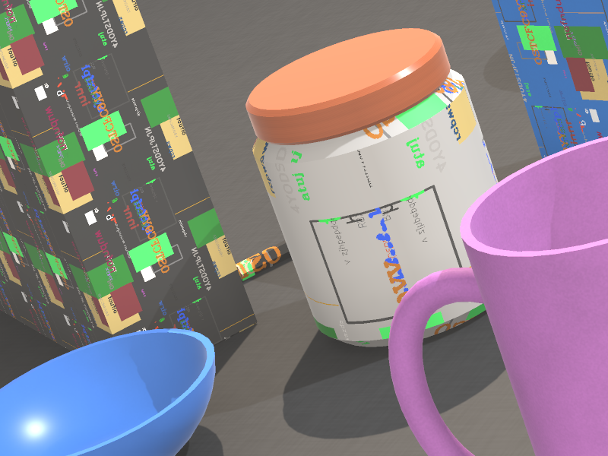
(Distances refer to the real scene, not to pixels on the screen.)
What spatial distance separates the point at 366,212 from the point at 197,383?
0.092 metres

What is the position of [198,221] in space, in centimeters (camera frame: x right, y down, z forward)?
(-4.3, -0.3, 88.0)

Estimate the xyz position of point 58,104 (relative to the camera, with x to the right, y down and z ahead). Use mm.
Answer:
(-97, -49, 844)

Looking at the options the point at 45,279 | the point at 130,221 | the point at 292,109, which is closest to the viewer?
the point at 292,109

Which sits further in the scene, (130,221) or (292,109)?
(130,221)

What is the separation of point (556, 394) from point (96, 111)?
1.065ft

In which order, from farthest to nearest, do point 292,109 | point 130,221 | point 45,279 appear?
point 45,279 > point 130,221 > point 292,109

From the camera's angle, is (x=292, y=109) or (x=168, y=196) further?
(x=168, y=196)

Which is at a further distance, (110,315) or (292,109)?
(110,315)

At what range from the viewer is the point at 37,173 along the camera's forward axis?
0.858m

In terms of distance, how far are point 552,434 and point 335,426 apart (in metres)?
0.199

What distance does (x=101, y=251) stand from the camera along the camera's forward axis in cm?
86.2

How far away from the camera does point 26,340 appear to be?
0.976m

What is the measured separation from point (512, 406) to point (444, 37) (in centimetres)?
49.2

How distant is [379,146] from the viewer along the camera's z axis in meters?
0.794

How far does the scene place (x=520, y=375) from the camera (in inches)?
23.21

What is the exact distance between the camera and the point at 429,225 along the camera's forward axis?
807mm

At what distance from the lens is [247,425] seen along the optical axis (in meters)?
0.807

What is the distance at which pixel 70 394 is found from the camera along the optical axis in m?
0.846

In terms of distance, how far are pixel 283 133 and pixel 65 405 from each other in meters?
0.142

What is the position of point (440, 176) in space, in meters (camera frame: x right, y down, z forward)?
(0.052, -0.019, 0.806)

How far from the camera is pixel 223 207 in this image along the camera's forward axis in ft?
3.473

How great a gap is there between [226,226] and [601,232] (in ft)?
1.364
